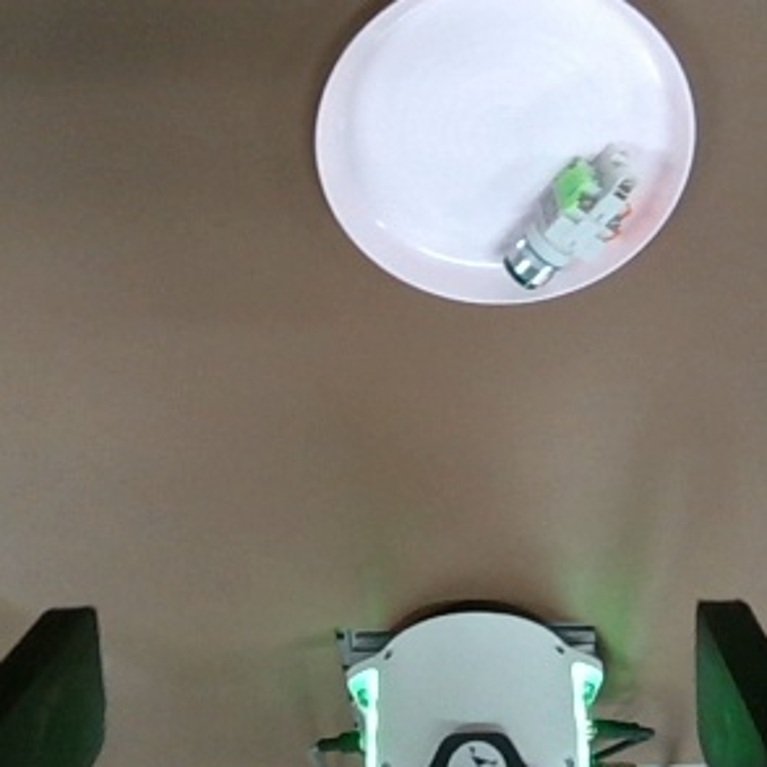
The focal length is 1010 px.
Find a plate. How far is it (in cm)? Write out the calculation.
Pixel: (496, 74)
Opposite edges: (316, 135), (692, 135)
Size in pixels = 692 − 316 = 376 px
True size ≈ 18.4 cm
Depth = focal length × true size / size in pixels = 1010 × 18.4 / 376 = 49.4 cm
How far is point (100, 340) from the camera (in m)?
0.580
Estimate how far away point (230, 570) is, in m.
0.695
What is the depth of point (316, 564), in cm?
69.3
